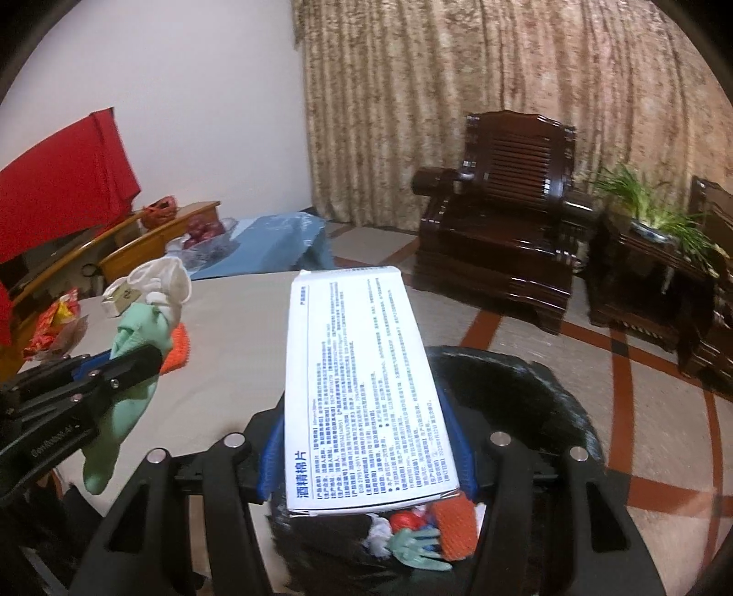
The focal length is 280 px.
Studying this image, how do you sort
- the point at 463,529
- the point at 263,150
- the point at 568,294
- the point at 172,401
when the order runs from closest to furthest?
the point at 463,529 → the point at 172,401 → the point at 568,294 → the point at 263,150

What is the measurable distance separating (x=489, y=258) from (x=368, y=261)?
879mm

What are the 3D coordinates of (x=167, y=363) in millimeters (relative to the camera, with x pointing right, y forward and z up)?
(-334, 381, -86)

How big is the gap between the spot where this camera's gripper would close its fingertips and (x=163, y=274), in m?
0.150

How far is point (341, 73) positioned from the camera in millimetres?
1739

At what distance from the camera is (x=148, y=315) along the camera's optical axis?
0.434ft

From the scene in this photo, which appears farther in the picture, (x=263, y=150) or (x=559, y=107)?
(x=263, y=150)

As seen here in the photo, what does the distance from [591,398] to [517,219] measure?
1.035 metres

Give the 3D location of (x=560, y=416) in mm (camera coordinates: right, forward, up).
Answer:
(218, 246, -116)

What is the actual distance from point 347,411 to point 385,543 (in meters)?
0.398

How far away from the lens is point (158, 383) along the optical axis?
1.211 ft

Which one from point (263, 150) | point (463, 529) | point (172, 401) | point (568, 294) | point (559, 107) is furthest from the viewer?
point (263, 150)

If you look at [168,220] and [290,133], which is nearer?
[168,220]

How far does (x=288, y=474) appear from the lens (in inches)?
2.87

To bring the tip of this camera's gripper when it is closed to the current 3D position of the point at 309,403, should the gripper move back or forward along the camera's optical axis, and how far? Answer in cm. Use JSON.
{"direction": "back", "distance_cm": 3.9}

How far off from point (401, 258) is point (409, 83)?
1375 millimetres

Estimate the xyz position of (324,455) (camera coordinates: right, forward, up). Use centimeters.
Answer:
(-1.3, 7.7, -4.4)

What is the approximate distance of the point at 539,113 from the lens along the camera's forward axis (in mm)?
1164

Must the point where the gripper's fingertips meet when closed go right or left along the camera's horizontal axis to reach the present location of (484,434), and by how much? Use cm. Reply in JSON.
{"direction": "right", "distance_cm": 3.5}

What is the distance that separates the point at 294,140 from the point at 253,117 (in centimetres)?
50.4

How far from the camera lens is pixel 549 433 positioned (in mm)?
252

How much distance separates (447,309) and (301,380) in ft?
4.216

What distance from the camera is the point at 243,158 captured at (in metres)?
1.841

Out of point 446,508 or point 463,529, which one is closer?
point 463,529

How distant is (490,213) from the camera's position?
145.2 centimetres

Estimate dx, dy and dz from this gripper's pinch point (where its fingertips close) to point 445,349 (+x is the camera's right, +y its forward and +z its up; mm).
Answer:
(99, 214, -10)

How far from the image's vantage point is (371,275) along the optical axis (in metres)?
0.129
